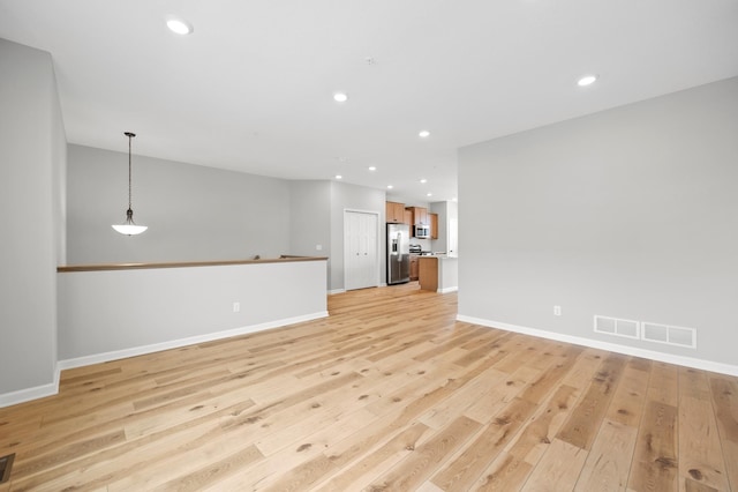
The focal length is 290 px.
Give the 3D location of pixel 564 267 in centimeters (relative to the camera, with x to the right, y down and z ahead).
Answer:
(246, 27, 371)

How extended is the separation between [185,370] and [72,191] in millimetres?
3917

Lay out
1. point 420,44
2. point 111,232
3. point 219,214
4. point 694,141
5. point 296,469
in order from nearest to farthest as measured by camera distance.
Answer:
point 296,469 < point 420,44 < point 694,141 < point 111,232 < point 219,214

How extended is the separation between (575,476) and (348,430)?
1313 mm

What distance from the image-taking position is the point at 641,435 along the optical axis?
6.32ft

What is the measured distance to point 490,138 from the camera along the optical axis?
428 centimetres

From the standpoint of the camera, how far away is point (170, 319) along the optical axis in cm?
353

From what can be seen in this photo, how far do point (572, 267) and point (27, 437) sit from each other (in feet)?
16.9

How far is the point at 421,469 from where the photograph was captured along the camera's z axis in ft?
5.37

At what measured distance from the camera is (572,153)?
3639 millimetres

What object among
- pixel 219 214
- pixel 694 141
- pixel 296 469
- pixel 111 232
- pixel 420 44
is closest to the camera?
pixel 296 469

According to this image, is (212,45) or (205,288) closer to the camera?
(212,45)

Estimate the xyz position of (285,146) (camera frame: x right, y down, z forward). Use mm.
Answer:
(-1333, -1590, 4699)

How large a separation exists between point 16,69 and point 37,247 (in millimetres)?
1416

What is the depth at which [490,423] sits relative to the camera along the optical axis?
2053 mm

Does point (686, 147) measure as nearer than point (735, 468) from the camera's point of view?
No

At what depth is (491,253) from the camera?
4.39 meters

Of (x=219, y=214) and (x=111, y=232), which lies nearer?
(x=111, y=232)

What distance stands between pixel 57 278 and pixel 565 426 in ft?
14.9

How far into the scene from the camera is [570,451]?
1784 millimetres

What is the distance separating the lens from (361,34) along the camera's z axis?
219cm

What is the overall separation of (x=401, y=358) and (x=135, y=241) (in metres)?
5.03

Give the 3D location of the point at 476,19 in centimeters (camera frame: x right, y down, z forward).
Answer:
(74, -156, 204)
